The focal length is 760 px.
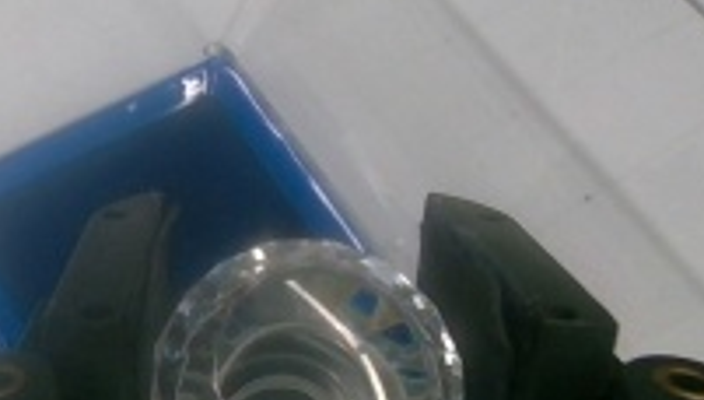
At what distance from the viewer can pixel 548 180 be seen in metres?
0.216

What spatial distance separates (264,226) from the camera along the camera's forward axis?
17.6 cm

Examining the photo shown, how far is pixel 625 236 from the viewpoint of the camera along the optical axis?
0.212 m

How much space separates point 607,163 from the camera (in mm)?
222

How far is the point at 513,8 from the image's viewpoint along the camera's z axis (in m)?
0.242

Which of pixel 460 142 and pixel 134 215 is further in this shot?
pixel 460 142

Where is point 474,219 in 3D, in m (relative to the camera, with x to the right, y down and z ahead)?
(0.015, 0.002, 0.098)

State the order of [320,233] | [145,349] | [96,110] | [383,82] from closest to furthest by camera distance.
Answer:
[145,349] < [320,233] < [96,110] < [383,82]

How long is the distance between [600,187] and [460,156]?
3.9 cm

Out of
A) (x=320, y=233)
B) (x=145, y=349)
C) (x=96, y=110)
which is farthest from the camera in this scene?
(x=96, y=110)

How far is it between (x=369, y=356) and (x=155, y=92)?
121mm

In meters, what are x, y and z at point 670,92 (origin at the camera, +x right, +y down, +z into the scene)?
(0.091, -0.031, 0.239)

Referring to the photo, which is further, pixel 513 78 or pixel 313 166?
pixel 513 78

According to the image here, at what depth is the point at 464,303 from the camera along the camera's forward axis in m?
0.091

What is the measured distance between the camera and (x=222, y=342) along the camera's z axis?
0.274 feet

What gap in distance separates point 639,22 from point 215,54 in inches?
5.28

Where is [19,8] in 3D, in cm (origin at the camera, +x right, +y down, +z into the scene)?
(-9.4, -5.5, 20.7)

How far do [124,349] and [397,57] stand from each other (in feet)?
0.544

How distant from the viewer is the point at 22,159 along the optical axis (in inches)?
6.69

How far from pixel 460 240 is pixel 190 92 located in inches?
4.41

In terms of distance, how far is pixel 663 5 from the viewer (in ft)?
0.837

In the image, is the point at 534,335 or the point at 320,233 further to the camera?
the point at 320,233

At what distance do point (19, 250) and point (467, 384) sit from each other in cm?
11.3
